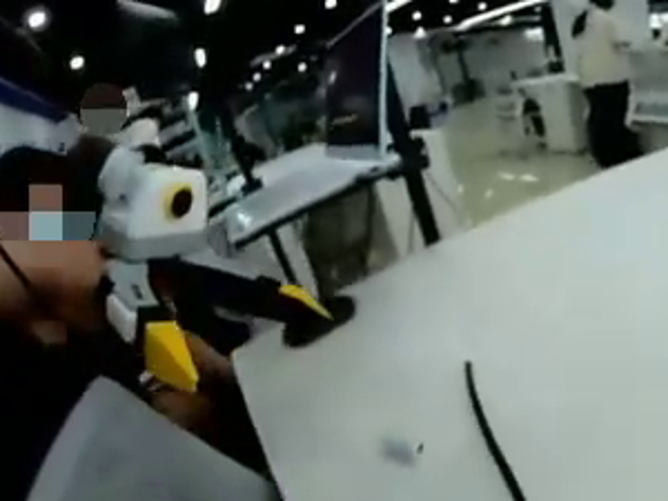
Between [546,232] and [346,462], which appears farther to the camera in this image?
[546,232]

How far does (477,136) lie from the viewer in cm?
510.4

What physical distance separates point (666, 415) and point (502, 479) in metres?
0.129

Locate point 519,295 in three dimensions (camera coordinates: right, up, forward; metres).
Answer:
(0.202, -0.046, 0.484)

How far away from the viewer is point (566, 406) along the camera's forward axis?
0.305 metres

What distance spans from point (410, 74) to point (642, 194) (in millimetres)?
5324

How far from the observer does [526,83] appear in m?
4.094

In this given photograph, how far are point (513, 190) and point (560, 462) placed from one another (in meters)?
3.464

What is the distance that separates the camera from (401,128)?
2.604 ft

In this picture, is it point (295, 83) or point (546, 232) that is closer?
point (546, 232)

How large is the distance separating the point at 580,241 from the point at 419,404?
0.335 m

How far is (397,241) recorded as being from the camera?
2.167 meters

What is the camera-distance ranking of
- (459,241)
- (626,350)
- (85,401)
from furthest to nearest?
(459,241) > (626,350) > (85,401)

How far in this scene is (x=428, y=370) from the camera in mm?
419

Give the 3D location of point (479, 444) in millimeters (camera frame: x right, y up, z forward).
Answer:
(102, -140, 308)

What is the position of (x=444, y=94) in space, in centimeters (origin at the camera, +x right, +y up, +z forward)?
(124.8, 197.1, 556.9)

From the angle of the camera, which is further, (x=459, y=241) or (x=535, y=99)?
(x=535, y=99)

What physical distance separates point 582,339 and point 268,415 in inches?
12.42

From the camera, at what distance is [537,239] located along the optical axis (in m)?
0.608

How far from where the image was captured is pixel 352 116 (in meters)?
0.787

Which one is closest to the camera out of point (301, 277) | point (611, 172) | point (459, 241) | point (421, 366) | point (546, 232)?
point (421, 366)

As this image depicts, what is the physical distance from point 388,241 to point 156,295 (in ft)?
6.377

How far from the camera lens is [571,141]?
3.753m
